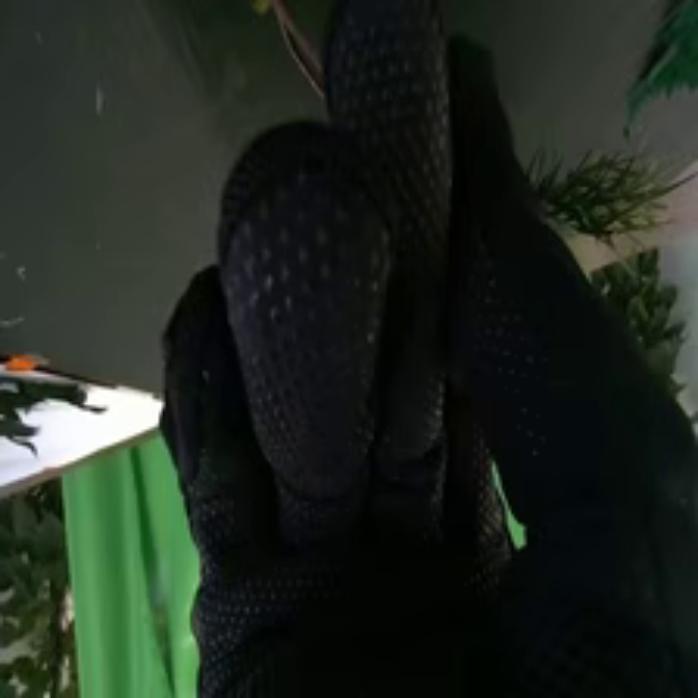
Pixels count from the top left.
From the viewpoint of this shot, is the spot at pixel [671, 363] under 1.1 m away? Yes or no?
no
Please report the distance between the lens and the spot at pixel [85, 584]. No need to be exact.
1.2 m
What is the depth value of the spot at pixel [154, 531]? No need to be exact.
1.3 m
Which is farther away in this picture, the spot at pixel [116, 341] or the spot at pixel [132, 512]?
the spot at pixel [132, 512]
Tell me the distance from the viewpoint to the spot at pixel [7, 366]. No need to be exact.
0.2 m
